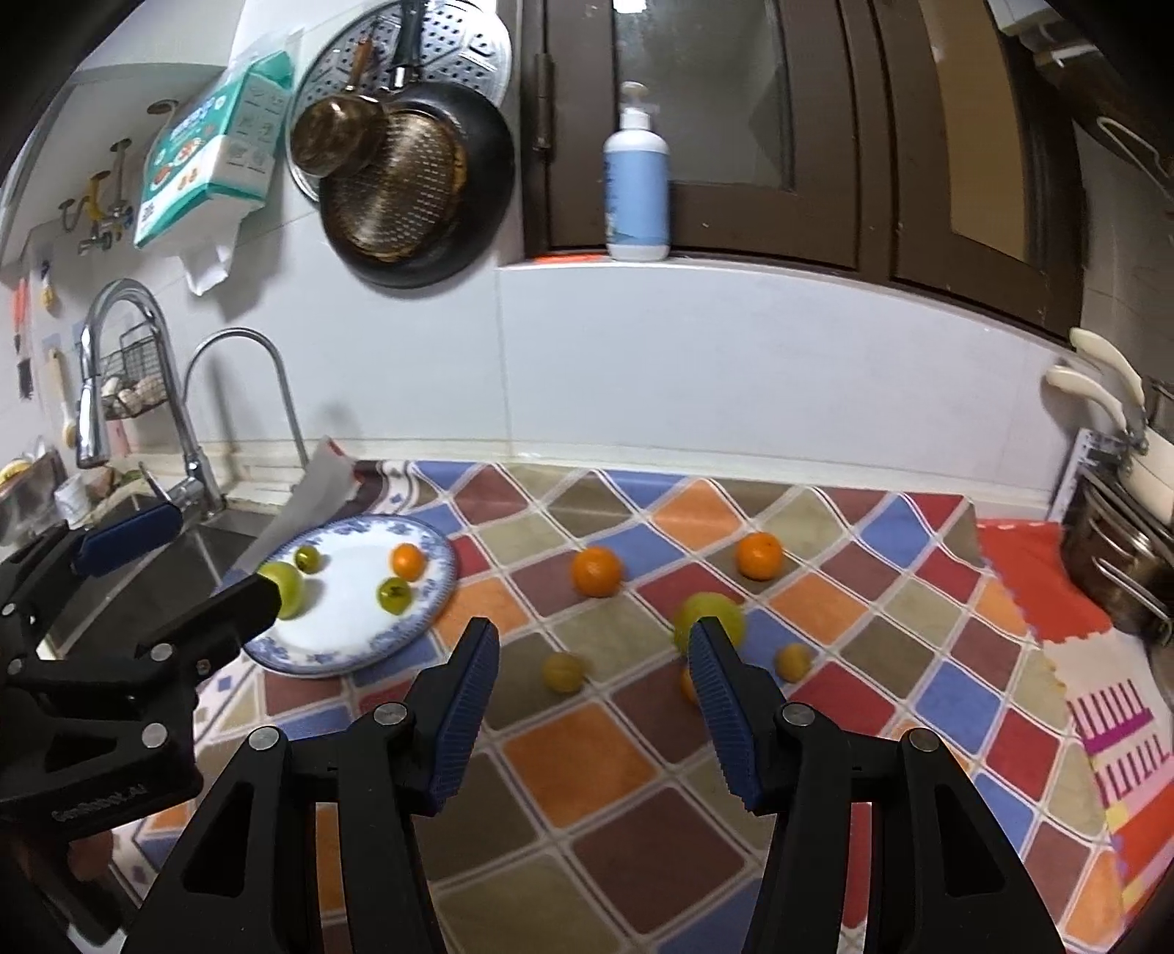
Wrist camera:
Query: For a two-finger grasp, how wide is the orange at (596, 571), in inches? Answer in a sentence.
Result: The span of the orange at (596, 571) from edge to edge is 1.6 inches.
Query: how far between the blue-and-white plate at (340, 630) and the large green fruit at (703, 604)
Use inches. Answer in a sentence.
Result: The distance from the blue-and-white plate at (340, 630) to the large green fruit at (703, 604) is 11.2 inches.
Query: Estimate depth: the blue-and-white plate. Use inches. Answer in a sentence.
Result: The camera sees the blue-and-white plate at a depth of 12.6 inches.
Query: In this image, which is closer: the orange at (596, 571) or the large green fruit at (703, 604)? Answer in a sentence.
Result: In the comparison between the orange at (596, 571) and the large green fruit at (703, 604), the closer to the camera is the large green fruit.
